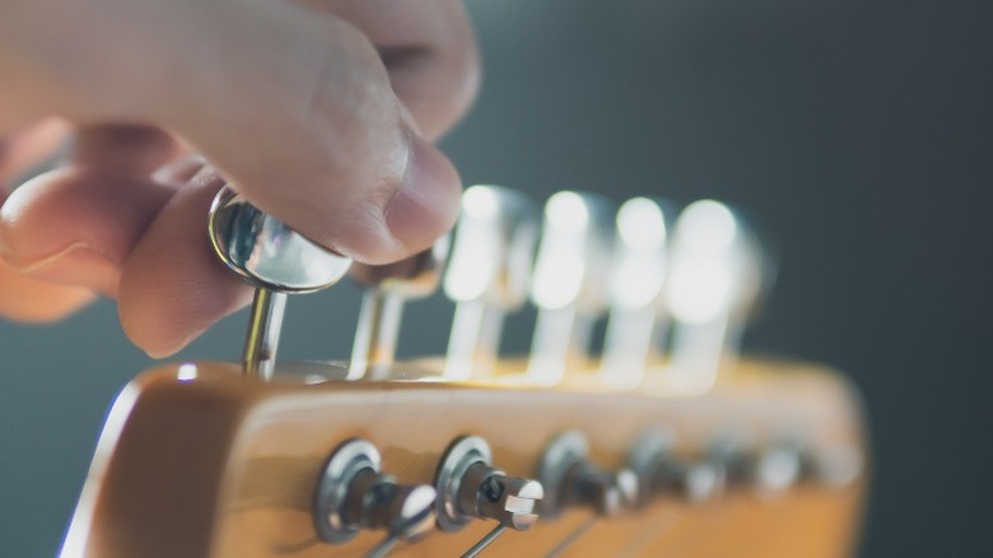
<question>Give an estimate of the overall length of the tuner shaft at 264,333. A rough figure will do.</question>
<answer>Approx. 0.01 metres</answer>
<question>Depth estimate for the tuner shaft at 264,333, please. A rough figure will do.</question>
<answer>Approx. 0.20 metres</answer>
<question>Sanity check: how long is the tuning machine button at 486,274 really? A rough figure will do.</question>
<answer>Approx. 0.03 metres</answer>
